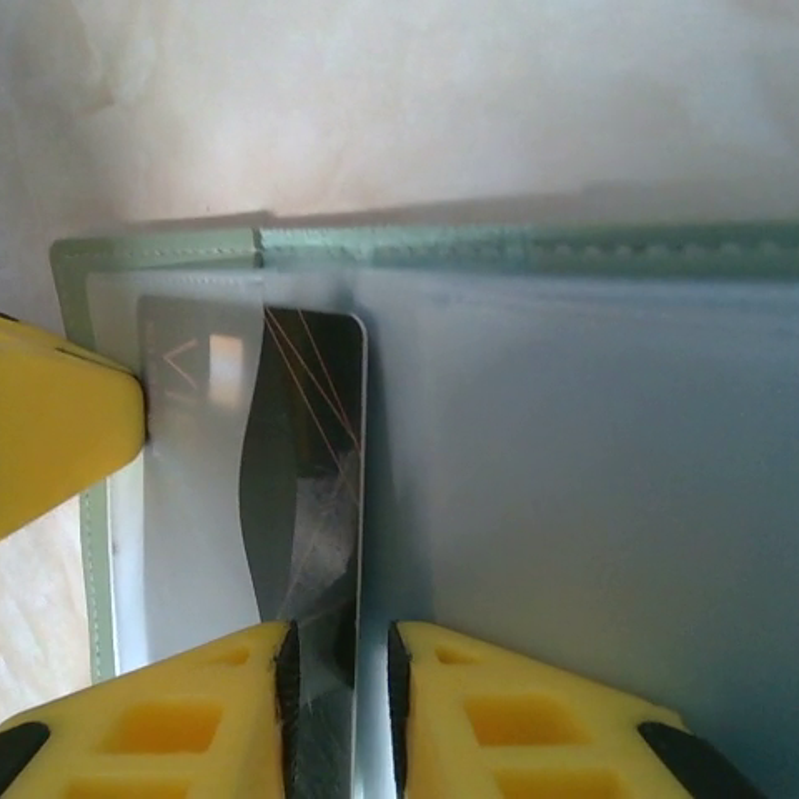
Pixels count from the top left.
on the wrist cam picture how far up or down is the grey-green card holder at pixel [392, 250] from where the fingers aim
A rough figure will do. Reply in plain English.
The grey-green card holder at pixel [392, 250] is 5 centimetres up.

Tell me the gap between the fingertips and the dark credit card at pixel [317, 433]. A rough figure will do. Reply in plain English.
approx 3 centimetres

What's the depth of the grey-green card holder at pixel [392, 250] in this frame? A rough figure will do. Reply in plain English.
It's about 8 centimetres away.

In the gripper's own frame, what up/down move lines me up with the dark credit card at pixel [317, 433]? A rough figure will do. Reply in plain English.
The gripper's vertical error to the dark credit card at pixel [317, 433], expressed in its own frame, is 3 centimetres up.

